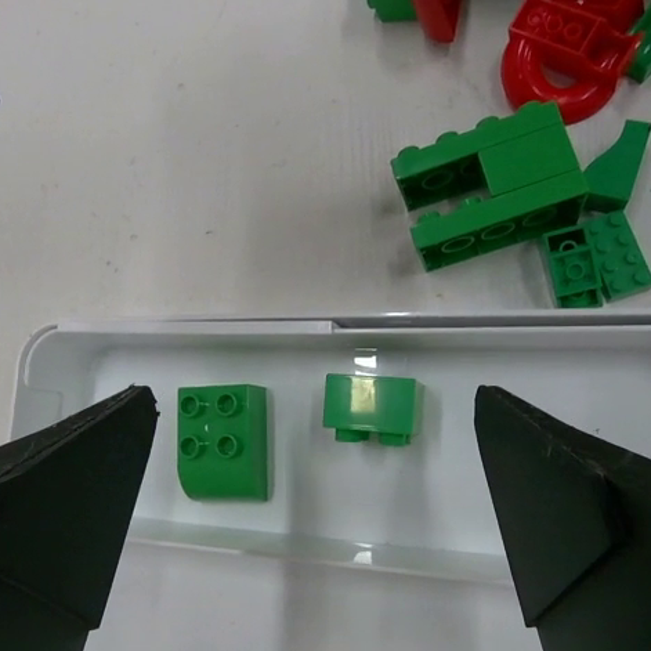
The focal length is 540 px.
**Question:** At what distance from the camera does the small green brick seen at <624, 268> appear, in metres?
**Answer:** 0.20 metres

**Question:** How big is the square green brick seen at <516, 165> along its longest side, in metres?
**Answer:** 0.03 metres

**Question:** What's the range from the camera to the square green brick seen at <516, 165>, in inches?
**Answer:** 8 inches

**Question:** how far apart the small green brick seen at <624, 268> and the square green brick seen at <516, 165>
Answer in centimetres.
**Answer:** 6 centimetres

